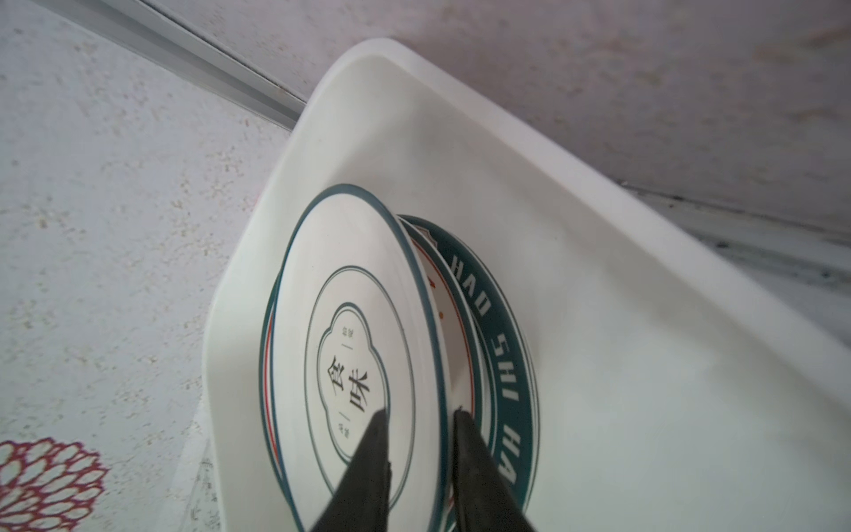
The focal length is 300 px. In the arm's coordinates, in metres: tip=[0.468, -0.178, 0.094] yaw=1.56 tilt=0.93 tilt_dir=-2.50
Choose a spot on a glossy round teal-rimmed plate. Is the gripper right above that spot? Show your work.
Glossy round teal-rimmed plate: at (353, 353)
Where the gripper would land: (436, 425)
Offset right in the image ≈ -0.063 m
Offset up in the image ≈ 0.019 m
Image right, in the arm's axes = (cos(yaw), sin(yaw)) = (cos(1.56), sin(1.56)) = (0.011, 1.000)
Image up, in the arm's axes = (-sin(yaw), cos(yaw)) = (-1.000, 0.011)
Move = offset right * image right + offset up * image up = -0.063 * (0.011, 1.000) + 0.019 * (-1.000, 0.011) = (-0.020, -0.063) m
Goal = tip + move = (0.468, -0.178) + (-0.020, -0.063) = (0.448, -0.241) m
Length of the move = sqrt((-0.020)^2 + (-0.063)^2) = 0.066 m
Lined up (within 0.02 m)? 0.066 >= 0.02, so no
